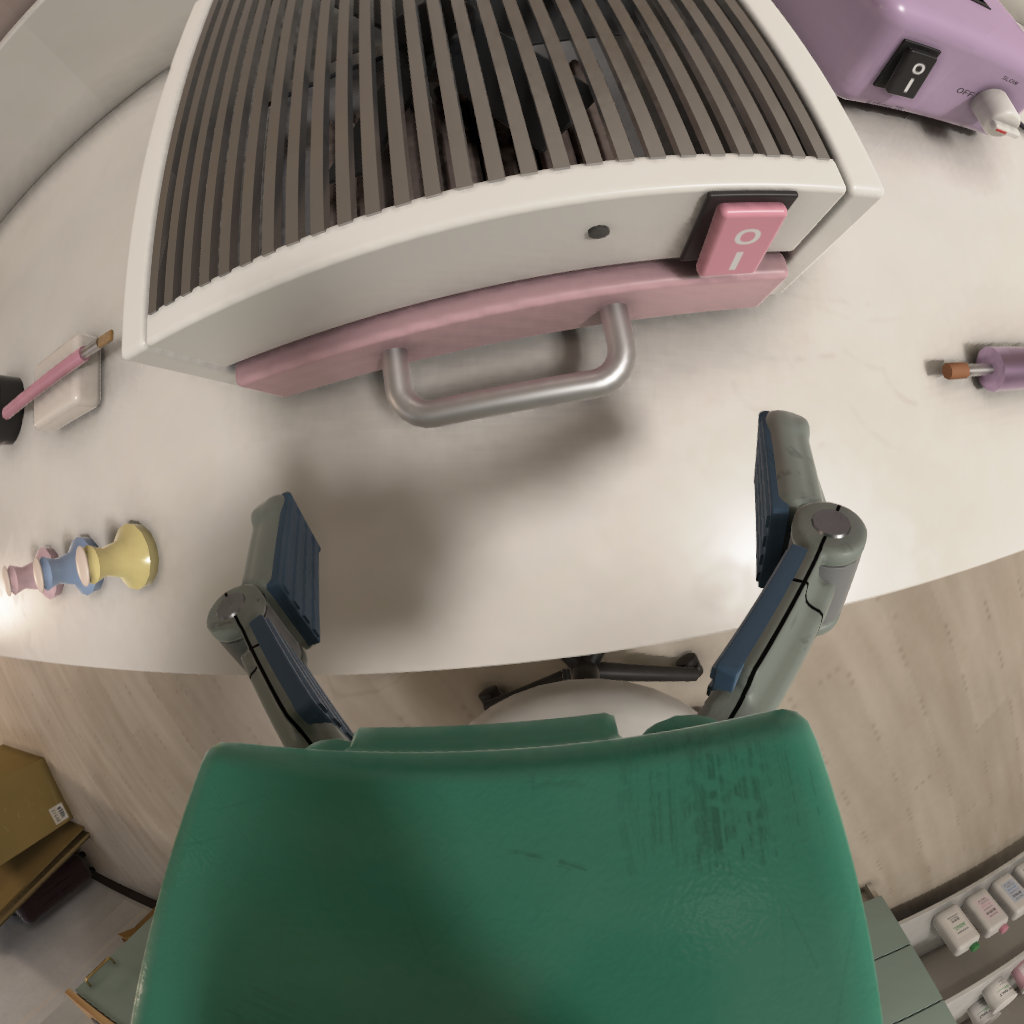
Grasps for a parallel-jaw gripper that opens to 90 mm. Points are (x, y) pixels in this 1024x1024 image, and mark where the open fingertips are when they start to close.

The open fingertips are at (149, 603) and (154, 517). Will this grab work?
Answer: No

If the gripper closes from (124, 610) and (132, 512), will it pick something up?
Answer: Yes

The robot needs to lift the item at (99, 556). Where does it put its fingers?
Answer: [[123, 601], [129, 520]]

